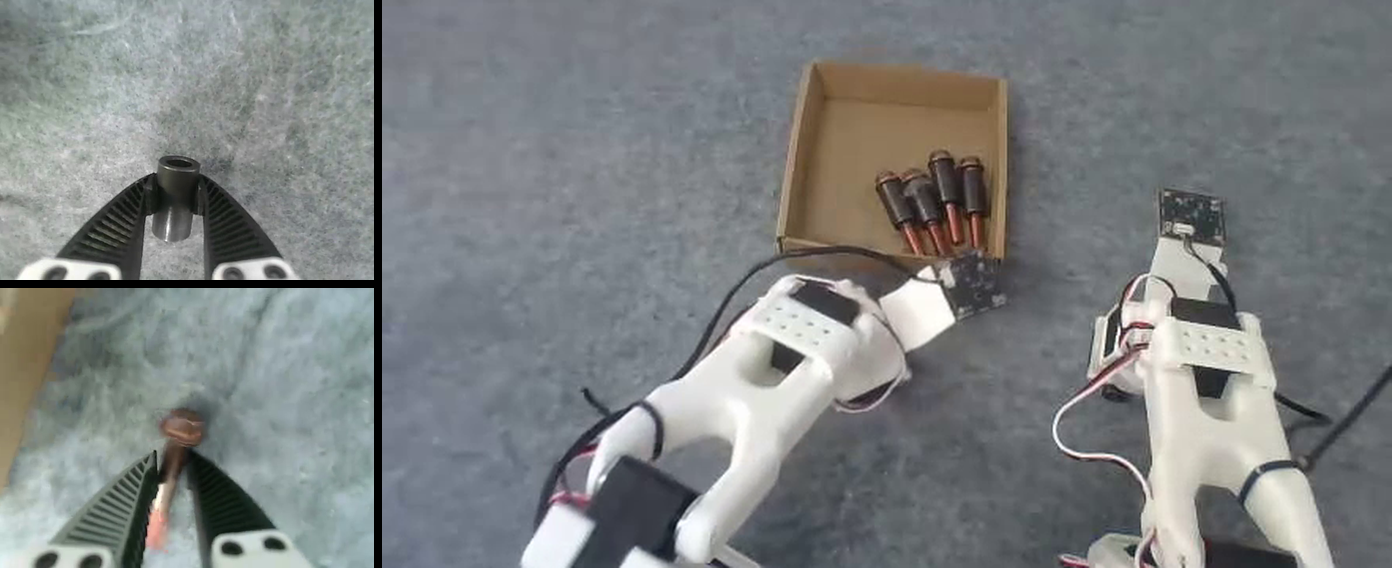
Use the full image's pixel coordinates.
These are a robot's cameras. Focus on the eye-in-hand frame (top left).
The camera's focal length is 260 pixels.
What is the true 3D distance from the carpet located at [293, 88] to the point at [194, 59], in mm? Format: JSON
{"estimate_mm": 45}
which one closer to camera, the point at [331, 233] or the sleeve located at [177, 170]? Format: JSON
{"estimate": "sleeve located at [177, 170]"}
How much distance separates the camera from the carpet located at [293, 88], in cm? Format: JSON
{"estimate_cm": 11.7}
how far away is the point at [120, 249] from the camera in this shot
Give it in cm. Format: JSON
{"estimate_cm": 8.0}
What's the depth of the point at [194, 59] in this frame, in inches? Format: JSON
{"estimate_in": 4.6}
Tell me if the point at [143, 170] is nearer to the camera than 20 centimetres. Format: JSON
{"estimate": true}
